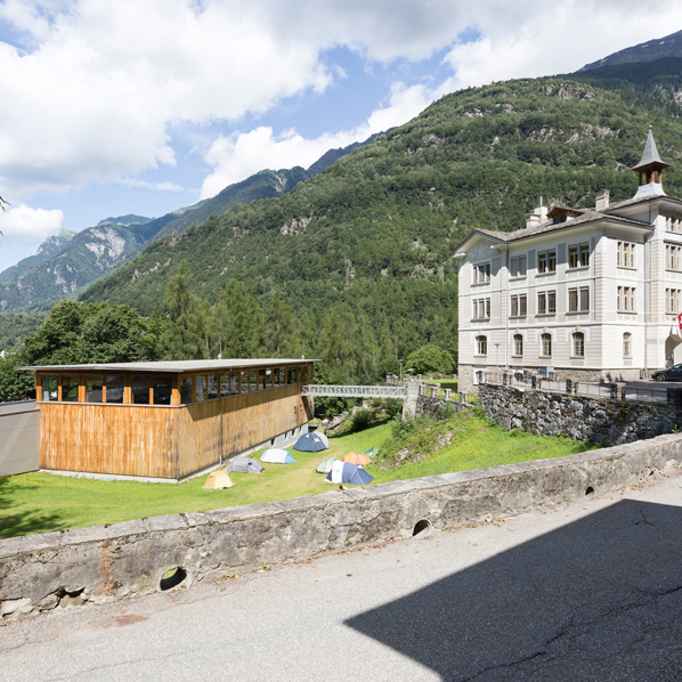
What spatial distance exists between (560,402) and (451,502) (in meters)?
15.3

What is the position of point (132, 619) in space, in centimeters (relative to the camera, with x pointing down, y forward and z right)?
(251, 421, -188)

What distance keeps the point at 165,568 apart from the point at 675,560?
17.8 feet

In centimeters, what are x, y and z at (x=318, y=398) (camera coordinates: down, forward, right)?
(583, 4725, -230)

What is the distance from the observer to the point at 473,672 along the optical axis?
10.7 ft

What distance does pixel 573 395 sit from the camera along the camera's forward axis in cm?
1861

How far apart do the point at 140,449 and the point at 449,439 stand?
15.3 metres

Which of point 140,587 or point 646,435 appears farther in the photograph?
point 646,435

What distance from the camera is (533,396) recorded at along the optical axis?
69.7 ft

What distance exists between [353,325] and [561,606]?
61.0 m

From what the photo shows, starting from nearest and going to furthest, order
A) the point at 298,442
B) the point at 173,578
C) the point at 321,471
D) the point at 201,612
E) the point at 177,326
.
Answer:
the point at 201,612 < the point at 173,578 < the point at 321,471 < the point at 298,442 < the point at 177,326

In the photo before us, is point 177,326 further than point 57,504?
Yes

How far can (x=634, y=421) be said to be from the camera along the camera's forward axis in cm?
1555

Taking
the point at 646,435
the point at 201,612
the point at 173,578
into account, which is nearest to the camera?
the point at 201,612

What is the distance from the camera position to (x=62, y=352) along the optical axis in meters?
46.8

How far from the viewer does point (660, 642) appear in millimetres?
3529

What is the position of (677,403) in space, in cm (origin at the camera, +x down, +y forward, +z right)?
(189, 1401, 1013)

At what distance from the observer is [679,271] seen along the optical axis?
29312 mm

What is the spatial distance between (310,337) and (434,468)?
4769 cm

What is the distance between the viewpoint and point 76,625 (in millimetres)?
4109

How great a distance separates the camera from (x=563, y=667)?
3.30 metres

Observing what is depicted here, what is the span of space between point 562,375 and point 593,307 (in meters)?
4.55
